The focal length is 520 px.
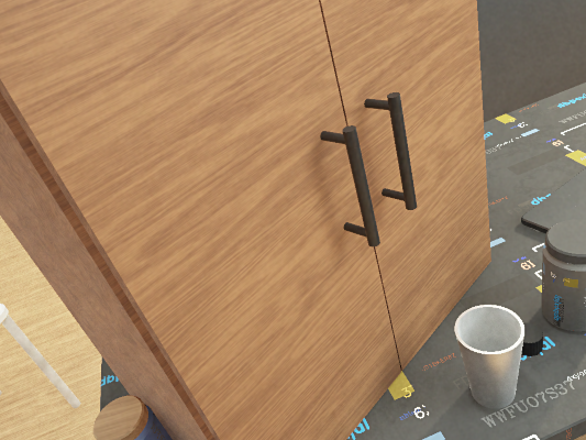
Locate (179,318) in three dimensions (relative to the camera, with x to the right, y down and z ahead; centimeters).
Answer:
(-8.1, 7.0, 36.6)

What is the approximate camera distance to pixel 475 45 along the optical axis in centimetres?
56.5

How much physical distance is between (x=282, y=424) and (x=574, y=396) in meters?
0.32

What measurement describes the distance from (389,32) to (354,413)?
396mm

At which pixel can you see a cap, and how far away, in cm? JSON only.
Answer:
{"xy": [532, 340], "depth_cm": 58.9}

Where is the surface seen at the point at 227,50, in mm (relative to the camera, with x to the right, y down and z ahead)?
(-43, -111, 343)

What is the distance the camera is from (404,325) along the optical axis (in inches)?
23.70

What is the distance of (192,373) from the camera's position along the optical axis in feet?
1.27

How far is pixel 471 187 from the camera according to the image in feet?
2.10

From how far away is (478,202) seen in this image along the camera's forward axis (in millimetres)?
665

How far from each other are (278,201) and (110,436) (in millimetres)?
329

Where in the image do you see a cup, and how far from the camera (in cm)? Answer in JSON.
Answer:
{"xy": [490, 367], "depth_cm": 50.9}

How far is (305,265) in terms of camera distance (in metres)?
0.45

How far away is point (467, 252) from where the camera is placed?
67.7 centimetres

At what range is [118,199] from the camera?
313mm

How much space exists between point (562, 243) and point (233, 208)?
0.39 metres
